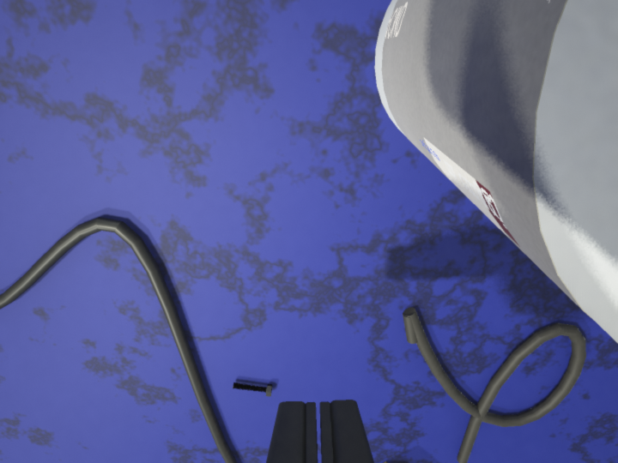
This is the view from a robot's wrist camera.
[request] Camera distance of the bolt at (254, 387)?
[reply] Approx. 17.0cm
[request] Let me know the depth of the surface at (79, 26).
[reply] Approx. 11.1cm
[request] How far does the camera sit from the surface at (263, 287)?
[reply] Approx. 15.0cm
[request] Could you work out the distance between the bolt at (254, 387) and the surface at (527, 459)?
[reply] Approx. 14.6cm
[request] quick q: the surface at (566, 423) farther from cam than the surface at (73, 207)?
[reply] Yes
[request] Can you tell how far the surface at (222, 368) is from the camera?
[reply] Approx. 17.0cm
[request] Give me the range from the camera to the surface at (527, 459).
[reply] Approx. 19.1cm
